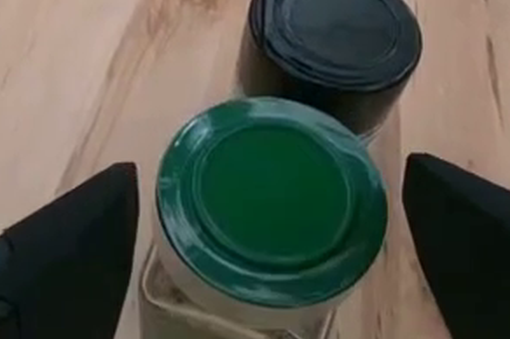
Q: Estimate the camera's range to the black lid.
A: It's roughly 14.1 cm from the lens.
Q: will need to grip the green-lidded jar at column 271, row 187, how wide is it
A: Close to 4.3 cm.
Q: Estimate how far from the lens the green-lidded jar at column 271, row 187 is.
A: 10.7 cm from the camera.
